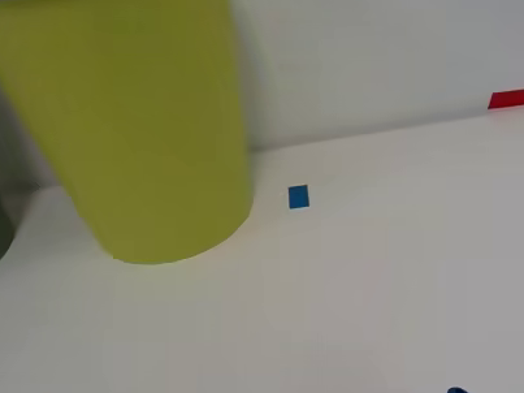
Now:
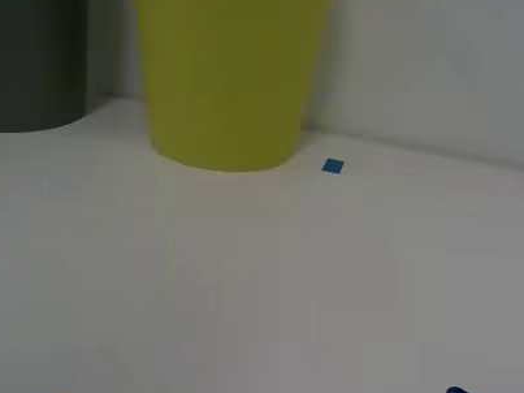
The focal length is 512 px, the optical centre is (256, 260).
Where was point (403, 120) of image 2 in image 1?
[346, 107]
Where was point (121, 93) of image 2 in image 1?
[39, 182]
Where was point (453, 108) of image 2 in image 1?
[393, 78]
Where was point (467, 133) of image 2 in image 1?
[416, 97]
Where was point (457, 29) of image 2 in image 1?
out of view
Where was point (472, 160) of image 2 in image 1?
[430, 123]
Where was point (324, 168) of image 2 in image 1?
[290, 205]
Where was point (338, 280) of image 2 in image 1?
[372, 371]
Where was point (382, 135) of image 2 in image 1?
[330, 129]
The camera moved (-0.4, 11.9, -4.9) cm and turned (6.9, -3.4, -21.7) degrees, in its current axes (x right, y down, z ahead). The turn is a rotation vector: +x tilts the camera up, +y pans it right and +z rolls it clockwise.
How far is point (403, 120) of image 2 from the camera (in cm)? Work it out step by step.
In image 1: (346, 107)
Lens distortion: small
Without the rotation = (346, 107) rotated by (-6.9, 3.4, 21.7) degrees = (413, 218)
Parallax in y = 218 − 120 = 98 px
Pixels from centre = 218 − 260 = -42 px
Depth = (focal length × move down − pixels from centre × move ahead) / parallax = (512 × 11.9 − (-42) × (-4.9)) / 98 = (6092.8 − 205.8) / 98 = 5887 / 98 = 60.1 cm
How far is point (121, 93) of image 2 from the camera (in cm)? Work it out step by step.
In image 1: (39, 182)
Lens distortion: small
Without the rotation = (39, 182) rotated by (-6.9, 3.4, 21.7) degrees = (108, 178)
Parallax in y = 178 − 93 = 85 px
Pixels from centre = 178 − 260 = -82 px
Depth = (focal length × move down − pixels from centre × move ahead) / parallax = (512 × 11.9 − (-82) × (-4.9)) / 85 = (6092.8 − 401.8) / 85 = 5691 / 85 = 67.0 cm
